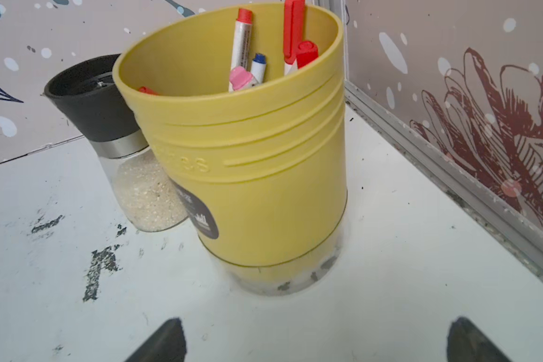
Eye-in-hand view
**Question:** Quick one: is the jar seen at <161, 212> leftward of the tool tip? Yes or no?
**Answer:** Yes

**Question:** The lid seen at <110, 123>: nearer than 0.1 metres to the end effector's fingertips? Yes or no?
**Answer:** No

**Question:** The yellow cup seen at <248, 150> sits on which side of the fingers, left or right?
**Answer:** left

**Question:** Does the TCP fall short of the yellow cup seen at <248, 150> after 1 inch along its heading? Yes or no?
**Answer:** Yes

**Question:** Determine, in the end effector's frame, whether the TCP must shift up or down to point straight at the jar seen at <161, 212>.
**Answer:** Down.

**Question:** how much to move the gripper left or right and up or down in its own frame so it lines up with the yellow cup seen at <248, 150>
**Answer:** Left 28 millimetres / up 27 millimetres.

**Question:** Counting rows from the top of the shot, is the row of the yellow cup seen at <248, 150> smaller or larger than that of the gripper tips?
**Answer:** Smaller.

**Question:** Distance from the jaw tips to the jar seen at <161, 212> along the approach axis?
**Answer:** Approximately 155 millimetres.

